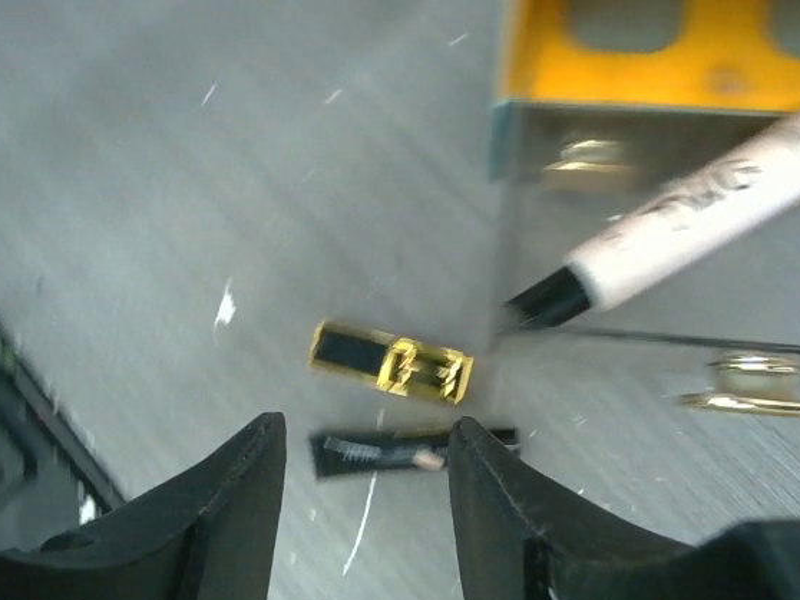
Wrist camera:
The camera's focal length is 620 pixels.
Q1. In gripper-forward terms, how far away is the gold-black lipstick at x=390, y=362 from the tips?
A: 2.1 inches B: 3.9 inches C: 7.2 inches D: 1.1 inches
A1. B

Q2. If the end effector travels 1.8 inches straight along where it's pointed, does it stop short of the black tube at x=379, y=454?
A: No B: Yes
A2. B

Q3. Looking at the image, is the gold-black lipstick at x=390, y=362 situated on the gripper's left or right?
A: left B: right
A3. B

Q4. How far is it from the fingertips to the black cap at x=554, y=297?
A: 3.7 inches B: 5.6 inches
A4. A

